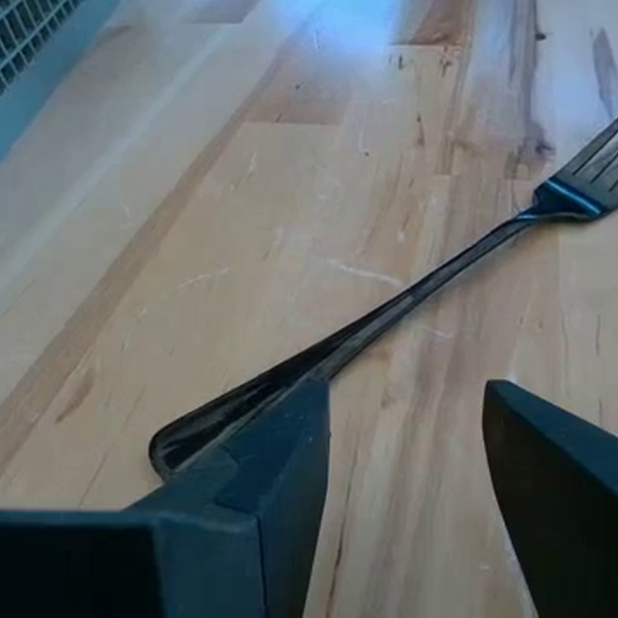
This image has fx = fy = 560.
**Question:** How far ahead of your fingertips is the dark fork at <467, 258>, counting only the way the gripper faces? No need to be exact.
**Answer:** About 7 cm

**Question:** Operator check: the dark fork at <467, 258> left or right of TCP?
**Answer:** Right

